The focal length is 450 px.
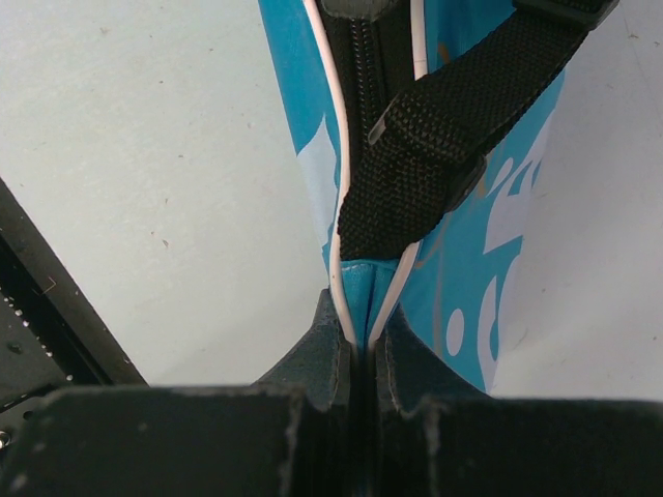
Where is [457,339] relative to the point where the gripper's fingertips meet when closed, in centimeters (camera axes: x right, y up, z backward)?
(4.5, -2.4, -4.8)

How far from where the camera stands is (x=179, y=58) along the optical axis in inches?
10.12

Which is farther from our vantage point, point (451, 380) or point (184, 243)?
point (184, 243)

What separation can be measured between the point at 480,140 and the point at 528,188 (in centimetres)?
18.0

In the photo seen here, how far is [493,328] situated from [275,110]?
179 millimetres

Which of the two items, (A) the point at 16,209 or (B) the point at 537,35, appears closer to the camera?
(B) the point at 537,35

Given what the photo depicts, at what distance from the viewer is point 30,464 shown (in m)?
0.032

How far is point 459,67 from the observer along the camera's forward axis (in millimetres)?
96

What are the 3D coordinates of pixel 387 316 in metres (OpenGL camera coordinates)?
(0.013, -0.016, -0.103)

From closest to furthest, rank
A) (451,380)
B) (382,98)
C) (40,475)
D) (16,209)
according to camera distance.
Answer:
1. (40,475)
2. (451,380)
3. (382,98)
4. (16,209)

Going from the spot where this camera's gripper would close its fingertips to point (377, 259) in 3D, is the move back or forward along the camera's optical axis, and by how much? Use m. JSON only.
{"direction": "back", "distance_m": 0.052}

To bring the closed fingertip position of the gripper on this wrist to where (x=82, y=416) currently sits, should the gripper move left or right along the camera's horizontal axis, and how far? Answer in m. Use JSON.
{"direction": "left", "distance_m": 0.029}

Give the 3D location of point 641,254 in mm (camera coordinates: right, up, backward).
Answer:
(238, -4, -321)

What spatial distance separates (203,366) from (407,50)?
0.246 m

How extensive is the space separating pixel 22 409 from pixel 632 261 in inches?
16.57

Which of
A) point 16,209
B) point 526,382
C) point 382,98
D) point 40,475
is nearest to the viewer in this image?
point 40,475

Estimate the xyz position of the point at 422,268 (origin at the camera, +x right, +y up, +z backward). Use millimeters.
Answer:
(33, -7, -158)

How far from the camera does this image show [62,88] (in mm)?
253

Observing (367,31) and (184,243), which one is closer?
(367,31)

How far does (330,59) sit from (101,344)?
0.827 ft

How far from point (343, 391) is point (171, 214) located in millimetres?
225

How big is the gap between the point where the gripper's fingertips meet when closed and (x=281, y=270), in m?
0.144

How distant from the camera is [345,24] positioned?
0.344 feet

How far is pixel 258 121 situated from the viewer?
269 mm

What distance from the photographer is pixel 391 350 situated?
93 mm

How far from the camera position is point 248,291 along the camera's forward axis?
0.286 m

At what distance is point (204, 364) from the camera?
292mm
